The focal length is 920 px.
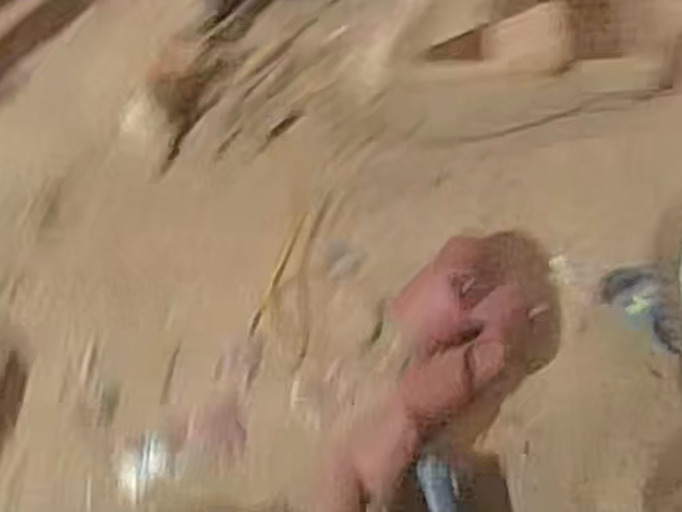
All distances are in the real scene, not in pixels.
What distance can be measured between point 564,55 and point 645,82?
5.61 inches

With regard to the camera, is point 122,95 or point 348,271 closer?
point 348,271

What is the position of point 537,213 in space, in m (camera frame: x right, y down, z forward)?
(0.313, -0.067, 1.454)

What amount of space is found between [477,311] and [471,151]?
30.0cm

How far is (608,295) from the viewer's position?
4.696 ft

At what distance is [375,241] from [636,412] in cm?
47.9

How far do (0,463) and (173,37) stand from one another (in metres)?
0.783

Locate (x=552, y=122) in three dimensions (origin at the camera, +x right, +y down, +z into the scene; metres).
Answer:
(0.361, -0.228, 1.565)

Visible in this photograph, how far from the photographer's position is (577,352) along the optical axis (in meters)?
1.421

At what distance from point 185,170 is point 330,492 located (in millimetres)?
612

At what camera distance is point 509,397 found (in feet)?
4.596

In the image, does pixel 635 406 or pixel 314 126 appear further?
pixel 314 126

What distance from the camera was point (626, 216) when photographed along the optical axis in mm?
1439

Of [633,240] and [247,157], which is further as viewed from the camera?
[247,157]

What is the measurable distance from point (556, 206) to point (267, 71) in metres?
0.582

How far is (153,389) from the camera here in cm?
150.2

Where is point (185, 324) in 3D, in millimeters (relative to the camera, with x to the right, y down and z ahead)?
(-264, 117, 1557)

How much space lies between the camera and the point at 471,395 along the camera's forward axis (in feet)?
4.593

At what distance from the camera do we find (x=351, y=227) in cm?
144.6

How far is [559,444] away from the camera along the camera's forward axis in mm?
1379

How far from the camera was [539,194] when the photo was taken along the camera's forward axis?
57.31 inches
